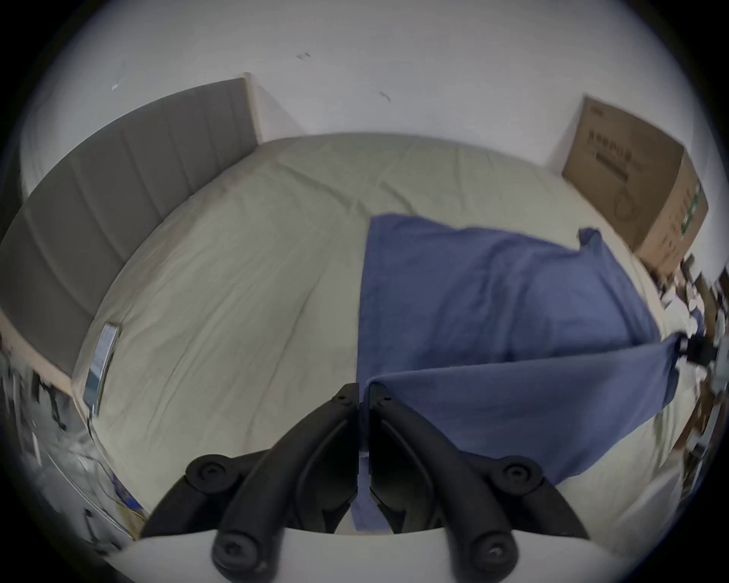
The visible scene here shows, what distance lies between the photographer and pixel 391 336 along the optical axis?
0.680 ft

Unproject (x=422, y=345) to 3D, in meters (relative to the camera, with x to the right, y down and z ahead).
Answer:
(0.056, 0.051, 0.200)

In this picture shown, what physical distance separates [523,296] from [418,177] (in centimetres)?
33.9

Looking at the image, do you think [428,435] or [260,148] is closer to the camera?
[428,435]

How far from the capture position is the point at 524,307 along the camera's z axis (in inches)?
8.71

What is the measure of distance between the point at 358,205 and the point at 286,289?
0.641ft

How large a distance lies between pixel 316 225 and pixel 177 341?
0.261m

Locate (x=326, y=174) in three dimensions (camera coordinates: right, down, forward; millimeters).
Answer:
(-87, -266, 438)

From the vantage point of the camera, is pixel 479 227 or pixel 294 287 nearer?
pixel 294 287

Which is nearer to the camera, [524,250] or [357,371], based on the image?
[357,371]

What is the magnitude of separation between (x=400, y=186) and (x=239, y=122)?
791 millimetres

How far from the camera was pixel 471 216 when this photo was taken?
33.3cm

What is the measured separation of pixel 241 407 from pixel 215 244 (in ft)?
0.922

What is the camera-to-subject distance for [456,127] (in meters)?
0.683

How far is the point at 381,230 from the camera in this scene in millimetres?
302

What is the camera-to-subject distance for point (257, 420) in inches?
6.17

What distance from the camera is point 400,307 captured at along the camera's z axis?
22.7 centimetres

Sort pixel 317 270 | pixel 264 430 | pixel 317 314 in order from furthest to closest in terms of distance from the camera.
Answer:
pixel 317 270 > pixel 317 314 > pixel 264 430

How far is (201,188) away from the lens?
1.644 ft

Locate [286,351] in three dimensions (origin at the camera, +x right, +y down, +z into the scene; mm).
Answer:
(-77, 58, 199)

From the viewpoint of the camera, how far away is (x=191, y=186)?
488mm

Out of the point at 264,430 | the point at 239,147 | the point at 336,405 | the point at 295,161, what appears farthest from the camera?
the point at 239,147

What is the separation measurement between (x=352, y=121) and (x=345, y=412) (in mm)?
1024
